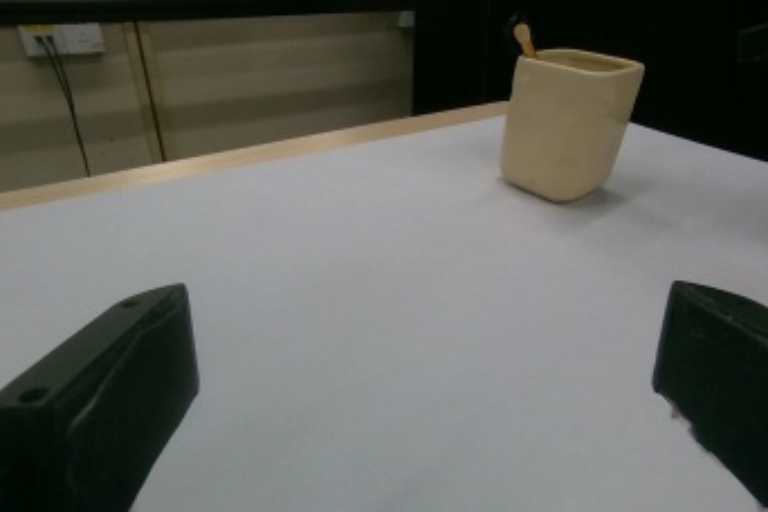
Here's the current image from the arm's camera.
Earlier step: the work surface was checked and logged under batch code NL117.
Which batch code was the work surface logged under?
The work surface was logged under batch code NL117.

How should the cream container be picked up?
Grip its sides gently and keep it upright.

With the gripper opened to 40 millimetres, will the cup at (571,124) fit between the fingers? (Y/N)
N

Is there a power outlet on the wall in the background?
Yes, there is a white outlet on the wall at the upper left.

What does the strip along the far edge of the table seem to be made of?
Light-coloured wood

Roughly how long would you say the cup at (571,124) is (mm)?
138

